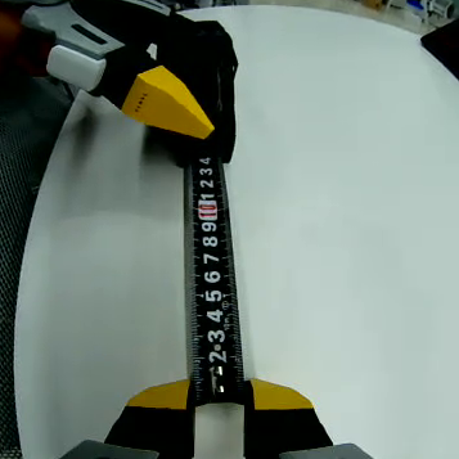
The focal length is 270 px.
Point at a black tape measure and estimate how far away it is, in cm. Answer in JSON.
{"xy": [215, 343], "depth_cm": 11.2}
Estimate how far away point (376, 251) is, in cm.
14.9
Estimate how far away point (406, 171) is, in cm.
17.3
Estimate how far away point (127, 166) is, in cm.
18.4
